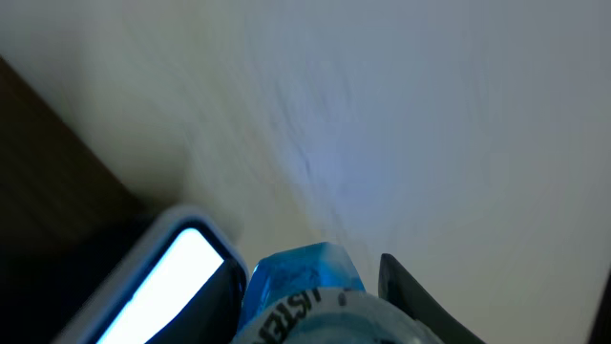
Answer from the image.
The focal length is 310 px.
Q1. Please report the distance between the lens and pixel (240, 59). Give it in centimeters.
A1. It's 16.8 centimeters away.

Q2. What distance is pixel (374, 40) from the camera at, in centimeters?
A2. The depth is 16.0 centimeters.

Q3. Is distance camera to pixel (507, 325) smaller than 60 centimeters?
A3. Yes.

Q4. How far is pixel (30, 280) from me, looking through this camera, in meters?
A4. Estimated at 0.164 meters.

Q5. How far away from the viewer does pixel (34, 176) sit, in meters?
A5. That's 0.178 meters.

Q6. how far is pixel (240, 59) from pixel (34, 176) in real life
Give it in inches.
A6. 5.4 inches

